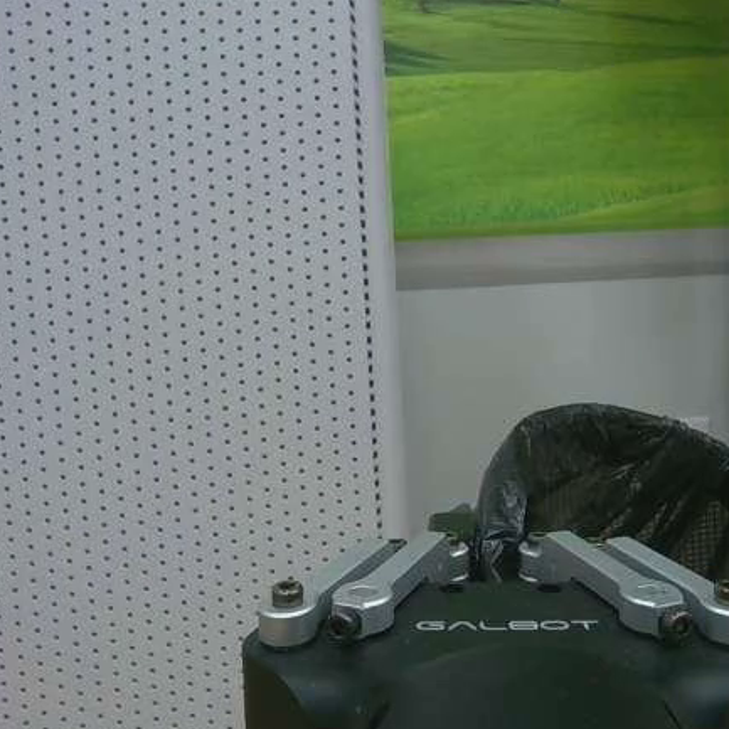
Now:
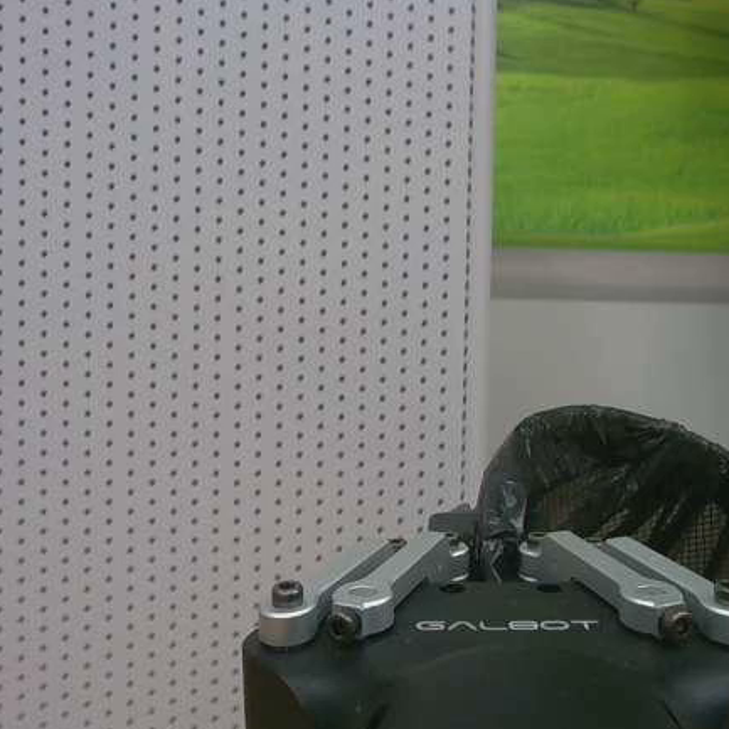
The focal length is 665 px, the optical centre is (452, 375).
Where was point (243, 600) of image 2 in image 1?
[190, 571]
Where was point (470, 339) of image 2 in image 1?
[374, 329]
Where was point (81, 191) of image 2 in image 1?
[20, 224]
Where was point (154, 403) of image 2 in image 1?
[99, 405]
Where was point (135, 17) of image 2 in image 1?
[55, 68]
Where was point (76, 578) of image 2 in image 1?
[44, 561]
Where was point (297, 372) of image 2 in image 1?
[221, 370]
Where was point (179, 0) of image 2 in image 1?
[92, 50]
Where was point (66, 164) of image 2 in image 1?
[5, 202]
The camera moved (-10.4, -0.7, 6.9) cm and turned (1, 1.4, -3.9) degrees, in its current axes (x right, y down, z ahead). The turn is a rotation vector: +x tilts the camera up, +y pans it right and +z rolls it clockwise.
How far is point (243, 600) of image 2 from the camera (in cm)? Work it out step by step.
In image 1: (190, 571)
Lens distortion: small
Corrected for the turn = (190, 571) rotated by (-1, -1.4, 3.9) degrees = (156, 567)
Parallax in x = 156 - 243 = -87 px
Pixels from centre = 156 - 452 = -296 px
Depth = (focal length * move right - pixels from centre * move ahead) / parallax = (665 * (-10.4) - (-296) * 6.9) / (-87) = (-6916 - (-2042.4)) / (-87) = -4873.6 / (-87) = 56.0 cm
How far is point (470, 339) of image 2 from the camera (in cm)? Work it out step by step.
In image 1: (374, 329)
Lens distortion: small
Corrected for the turn = (374, 329) rotated by (-1, -1.4, 3.9) degrees = (361, 335)
Parallax in x = 361 - 470 = -109 px
Pixels from centre = 361 - 452 = -91 px
Depth = (focal length * move right - pixels from centre * move ahead) / parallax = (665 * (-10.4) - (-91) * 6.9) / (-109) = (-6916 - (-627.9)) / (-109) = -6288.1 / (-109) = 57.7 cm
